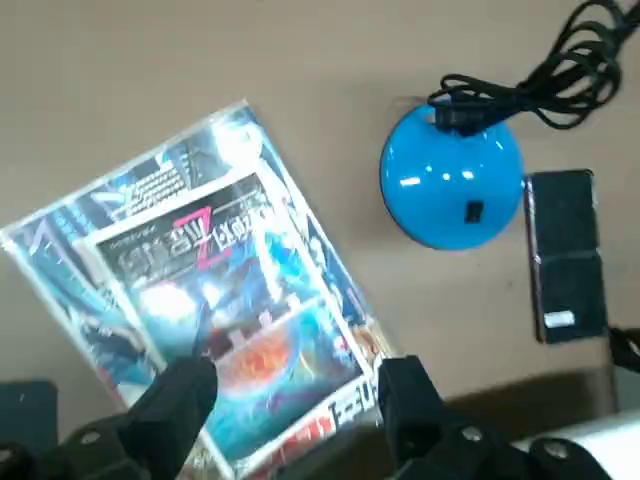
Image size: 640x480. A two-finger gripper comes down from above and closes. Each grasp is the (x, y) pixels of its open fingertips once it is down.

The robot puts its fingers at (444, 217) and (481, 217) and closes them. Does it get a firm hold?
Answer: Yes

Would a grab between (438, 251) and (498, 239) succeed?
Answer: No

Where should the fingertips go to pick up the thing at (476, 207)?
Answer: [[432, 217], [493, 206]]

